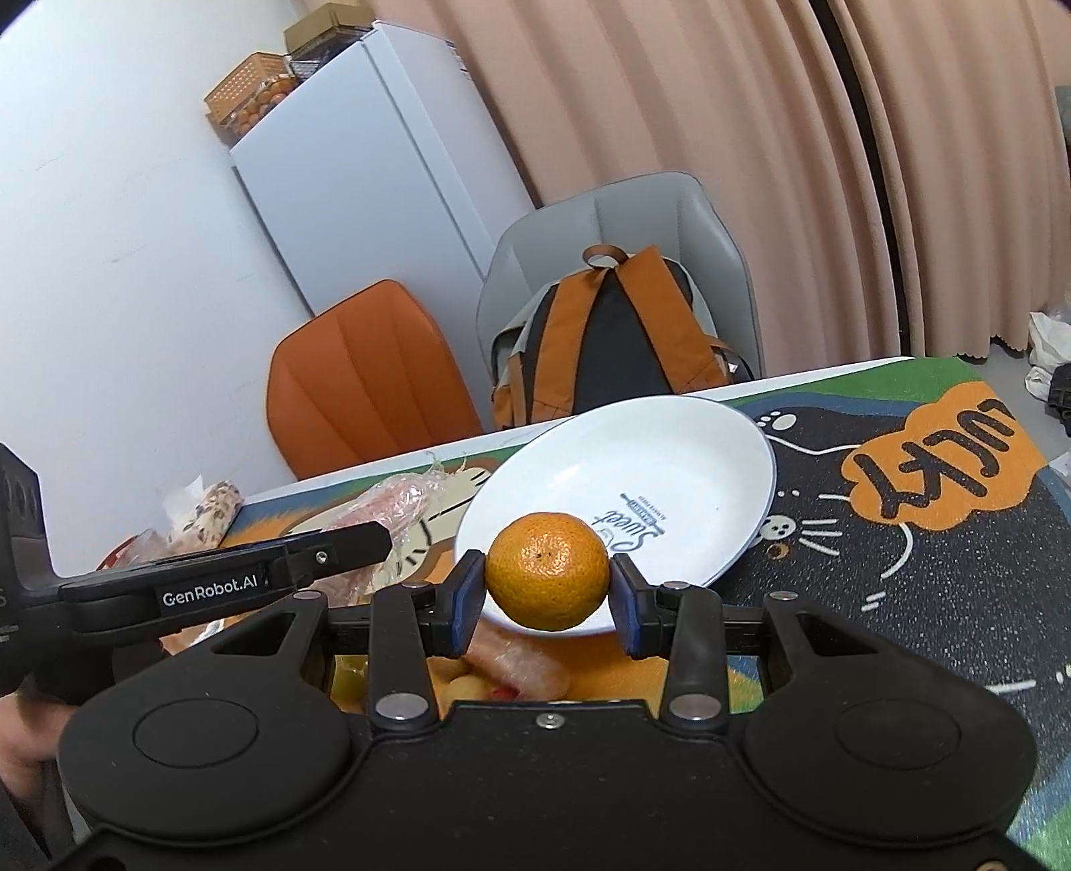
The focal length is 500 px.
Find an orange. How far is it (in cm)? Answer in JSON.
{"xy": [548, 563], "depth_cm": 12.7}
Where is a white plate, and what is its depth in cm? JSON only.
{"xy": [671, 479], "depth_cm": 33.1}
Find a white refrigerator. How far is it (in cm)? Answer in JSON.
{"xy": [385, 171], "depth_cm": 91.9}
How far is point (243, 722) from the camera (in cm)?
4.6
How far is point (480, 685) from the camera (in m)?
0.238
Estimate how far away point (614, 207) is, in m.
0.742
